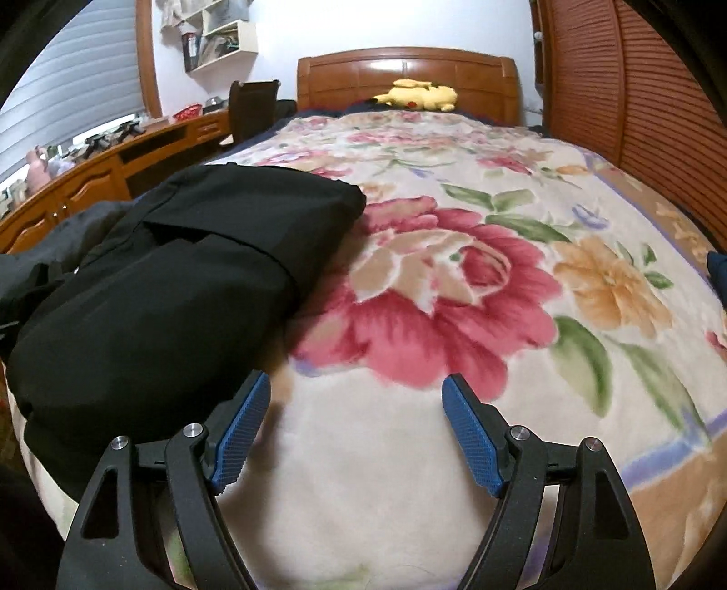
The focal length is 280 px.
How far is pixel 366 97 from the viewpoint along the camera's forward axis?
4.689 feet

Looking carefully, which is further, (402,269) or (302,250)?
(402,269)

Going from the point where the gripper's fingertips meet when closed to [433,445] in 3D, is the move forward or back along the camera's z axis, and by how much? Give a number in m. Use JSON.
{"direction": "back", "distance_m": 0.019}

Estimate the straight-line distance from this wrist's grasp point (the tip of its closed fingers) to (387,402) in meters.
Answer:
0.019

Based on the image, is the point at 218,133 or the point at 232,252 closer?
the point at 232,252

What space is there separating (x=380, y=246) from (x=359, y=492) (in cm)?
20.5

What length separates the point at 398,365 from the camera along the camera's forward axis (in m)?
0.144

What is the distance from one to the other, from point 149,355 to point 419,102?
1.647 metres

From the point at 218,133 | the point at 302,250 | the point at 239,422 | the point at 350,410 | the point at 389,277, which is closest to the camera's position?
the point at 239,422

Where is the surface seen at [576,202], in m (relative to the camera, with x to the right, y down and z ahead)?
(0.362, -0.161, 0.331)

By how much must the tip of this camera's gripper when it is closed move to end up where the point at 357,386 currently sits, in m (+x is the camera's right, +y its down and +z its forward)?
(0.000, 0.007, 0.006)

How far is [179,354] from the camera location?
10.4cm

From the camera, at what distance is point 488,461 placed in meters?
0.064

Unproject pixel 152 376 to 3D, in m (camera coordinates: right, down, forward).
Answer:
(-0.086, 0.032, 0.092)

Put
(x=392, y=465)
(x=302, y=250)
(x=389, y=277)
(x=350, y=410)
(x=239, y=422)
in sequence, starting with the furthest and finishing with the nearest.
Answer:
(x=389, y=277) → (x=302, y=250) → (x=350, y=410) → (x=392, y=465) → (x=239, y=422)

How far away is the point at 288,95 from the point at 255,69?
0.398m

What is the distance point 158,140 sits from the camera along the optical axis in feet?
3.464

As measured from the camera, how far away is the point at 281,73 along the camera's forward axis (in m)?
1.493

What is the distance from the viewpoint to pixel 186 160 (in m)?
1.311

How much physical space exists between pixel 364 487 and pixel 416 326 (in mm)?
98

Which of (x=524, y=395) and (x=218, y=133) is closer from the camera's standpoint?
(x=524, y=395)

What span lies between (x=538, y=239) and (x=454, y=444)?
23.7cm

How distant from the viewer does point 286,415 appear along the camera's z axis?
0.127 metres

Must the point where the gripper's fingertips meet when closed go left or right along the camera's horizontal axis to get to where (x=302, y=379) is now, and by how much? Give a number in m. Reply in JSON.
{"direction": "left", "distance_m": 0.029}

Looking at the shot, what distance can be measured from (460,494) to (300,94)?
6.893 feet

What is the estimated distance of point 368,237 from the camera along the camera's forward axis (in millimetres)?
270

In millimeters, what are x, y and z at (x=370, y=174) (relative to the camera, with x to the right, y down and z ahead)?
(26, -218, 450)
